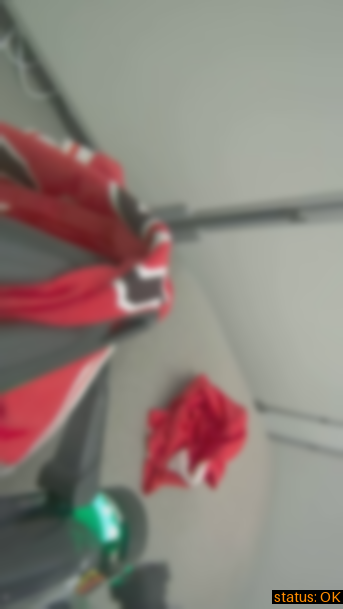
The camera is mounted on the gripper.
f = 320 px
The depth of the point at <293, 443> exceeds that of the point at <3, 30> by 77.3 cm.
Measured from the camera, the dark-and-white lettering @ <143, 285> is 7.8 cm away.
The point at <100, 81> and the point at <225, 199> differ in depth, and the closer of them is the point at <100, 81>.
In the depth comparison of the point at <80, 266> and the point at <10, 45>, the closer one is the point at <80, 266>.
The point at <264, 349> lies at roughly 117.0 cm from the camera.
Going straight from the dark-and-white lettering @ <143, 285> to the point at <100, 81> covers 71.0 cm.
